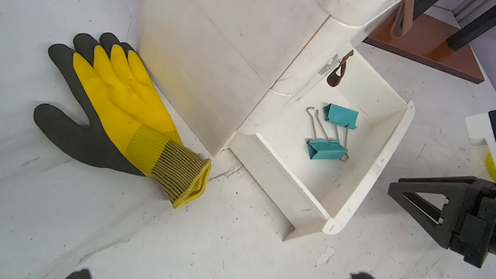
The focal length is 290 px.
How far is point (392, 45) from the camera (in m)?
0.60
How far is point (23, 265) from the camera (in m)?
0.26
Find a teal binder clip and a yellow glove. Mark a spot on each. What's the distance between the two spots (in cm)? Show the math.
Teal binder clip: pixel (325, 149), depth ≈ 42.2 cm
Yellow glove: pixel (137, 123), depth ≈ 31.9 cm
Gap across the image ≈ 24.7 cm
Depth gap = 42.2 - 31.9 = 10.3 cm
Straight-line distance = sqrt(gap across the image^2 + depth gap^2) = sqrt(24.7^2 + 10.3^2) = 26.8 cm
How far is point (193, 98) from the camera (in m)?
0.34
